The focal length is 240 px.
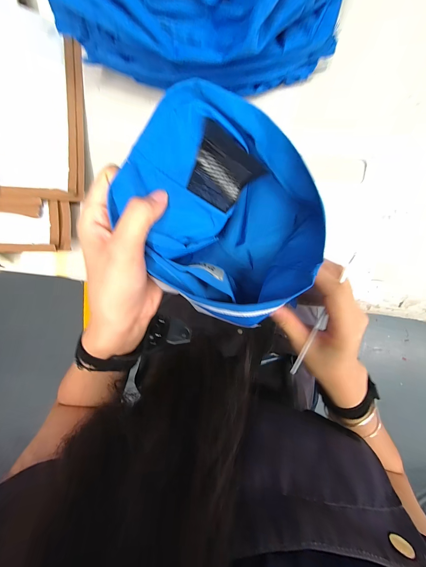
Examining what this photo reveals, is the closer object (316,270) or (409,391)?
(316,270)

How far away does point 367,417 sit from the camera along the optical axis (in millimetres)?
282

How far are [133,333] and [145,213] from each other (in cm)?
10.1

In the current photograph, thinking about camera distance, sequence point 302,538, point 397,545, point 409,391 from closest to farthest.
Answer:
point 302,538
point 397,545
point 409,391

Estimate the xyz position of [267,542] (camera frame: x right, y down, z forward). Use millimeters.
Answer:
(33, 156, 143)

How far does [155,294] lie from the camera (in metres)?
0.21

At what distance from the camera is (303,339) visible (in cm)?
22.9

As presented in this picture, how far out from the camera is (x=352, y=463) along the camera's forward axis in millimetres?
217

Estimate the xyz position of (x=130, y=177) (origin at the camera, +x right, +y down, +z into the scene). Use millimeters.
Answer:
(-58, -74, 167)

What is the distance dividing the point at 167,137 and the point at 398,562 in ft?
1.10

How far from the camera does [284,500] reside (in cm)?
16.7

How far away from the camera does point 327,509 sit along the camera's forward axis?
176 mm

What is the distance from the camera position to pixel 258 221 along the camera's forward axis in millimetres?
248

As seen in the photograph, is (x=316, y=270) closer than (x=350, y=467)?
Yes

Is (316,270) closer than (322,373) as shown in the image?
Yes

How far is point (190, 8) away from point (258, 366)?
1.310ft

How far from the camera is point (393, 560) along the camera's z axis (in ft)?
0.53

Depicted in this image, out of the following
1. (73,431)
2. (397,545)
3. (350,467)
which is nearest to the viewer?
(397,545)

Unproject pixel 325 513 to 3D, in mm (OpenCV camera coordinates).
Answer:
(81, 166, 171)

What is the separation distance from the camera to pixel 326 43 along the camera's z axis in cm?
20.5

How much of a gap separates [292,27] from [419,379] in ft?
5.00

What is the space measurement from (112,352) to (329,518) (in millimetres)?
204

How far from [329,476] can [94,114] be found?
1.396 feet
